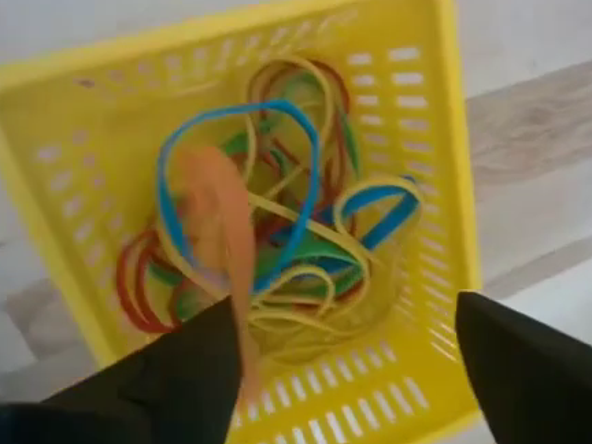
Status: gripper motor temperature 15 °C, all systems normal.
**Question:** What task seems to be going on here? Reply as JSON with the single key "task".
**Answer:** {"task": "picking up or dropping off a rubber band at a basket"}

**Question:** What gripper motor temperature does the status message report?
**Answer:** The status message reports a gripper motor temperature of 15 °C.

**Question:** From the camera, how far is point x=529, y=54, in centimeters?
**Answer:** 18.5 centimeters

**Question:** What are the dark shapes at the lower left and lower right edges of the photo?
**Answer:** They look like the black fingers of the gripper.

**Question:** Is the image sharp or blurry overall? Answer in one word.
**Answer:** Blurry

